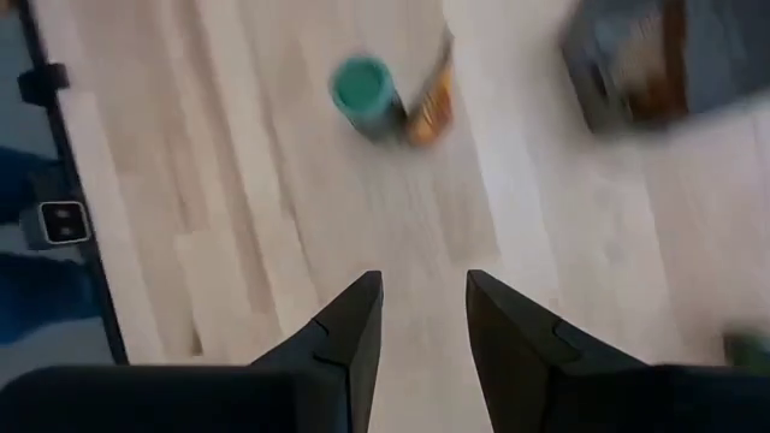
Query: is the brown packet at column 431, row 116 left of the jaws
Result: No
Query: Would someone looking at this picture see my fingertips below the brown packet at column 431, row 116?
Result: Yes.
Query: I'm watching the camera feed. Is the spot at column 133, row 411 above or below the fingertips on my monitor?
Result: The spot at column 133, row 411 appears below the fingertips in the 2D image.
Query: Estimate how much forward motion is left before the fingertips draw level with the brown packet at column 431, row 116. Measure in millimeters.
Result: It's 210 mm.
